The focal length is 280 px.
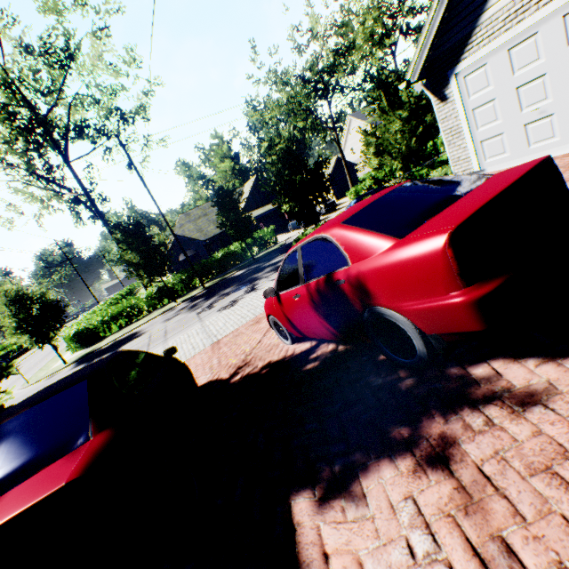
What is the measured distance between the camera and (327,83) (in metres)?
27.0

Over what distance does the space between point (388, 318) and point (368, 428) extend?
0.92 meters

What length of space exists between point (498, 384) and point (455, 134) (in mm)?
9623

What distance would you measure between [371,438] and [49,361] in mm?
30723

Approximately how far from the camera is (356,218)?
9.36 feet

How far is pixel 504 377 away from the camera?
79.3 inches

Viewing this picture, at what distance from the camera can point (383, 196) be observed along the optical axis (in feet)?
9.91

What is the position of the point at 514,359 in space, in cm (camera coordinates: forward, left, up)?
(211, -171, -56)

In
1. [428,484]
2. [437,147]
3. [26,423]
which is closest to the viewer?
[428,484]

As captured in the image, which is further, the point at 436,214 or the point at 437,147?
the point at 437,147

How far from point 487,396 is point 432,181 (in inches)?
83.0

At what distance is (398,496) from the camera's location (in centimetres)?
171

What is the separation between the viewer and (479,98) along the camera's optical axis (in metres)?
8.00

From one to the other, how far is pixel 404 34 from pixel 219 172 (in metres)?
46.3

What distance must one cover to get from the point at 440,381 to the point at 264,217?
3676 centimetres

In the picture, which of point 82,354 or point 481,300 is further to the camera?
point 82,354

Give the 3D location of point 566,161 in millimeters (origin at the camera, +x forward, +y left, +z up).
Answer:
(6867, -6814, 2972)

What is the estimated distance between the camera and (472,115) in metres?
8.35

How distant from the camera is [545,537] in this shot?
1.21 metres

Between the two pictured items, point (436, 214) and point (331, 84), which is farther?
point (331, 84)

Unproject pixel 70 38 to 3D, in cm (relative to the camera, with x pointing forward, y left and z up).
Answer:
(1678, 1261, 1450)

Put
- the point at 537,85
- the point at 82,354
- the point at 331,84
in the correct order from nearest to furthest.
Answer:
the point at 537,85 < the point at 82,354 < the point at 331,84

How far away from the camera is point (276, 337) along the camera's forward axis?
6.47 metres
